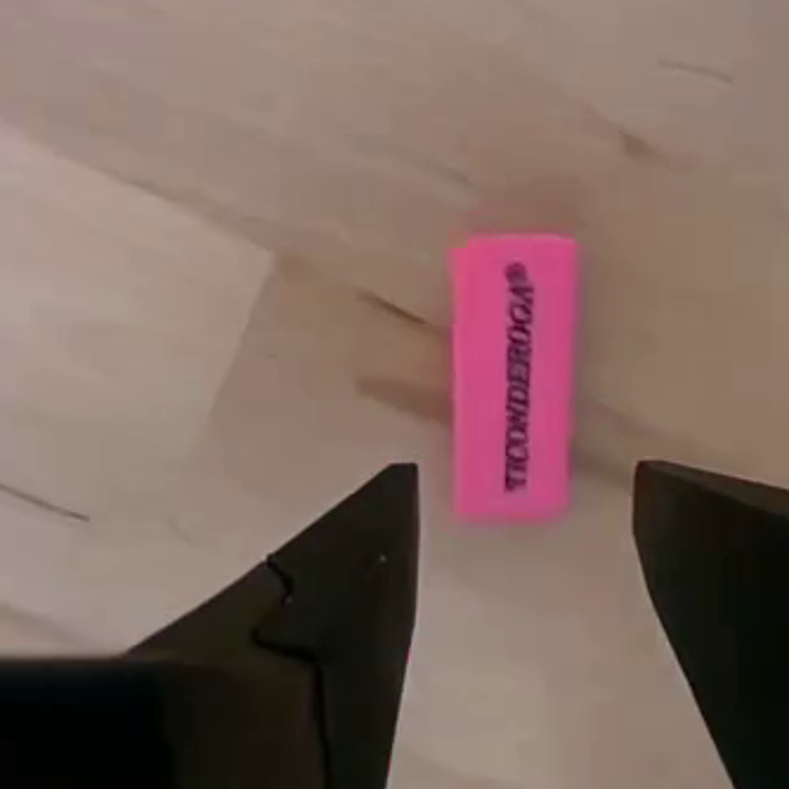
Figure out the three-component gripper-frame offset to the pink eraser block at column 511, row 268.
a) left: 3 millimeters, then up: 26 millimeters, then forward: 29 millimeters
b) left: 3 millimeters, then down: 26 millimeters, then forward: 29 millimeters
a
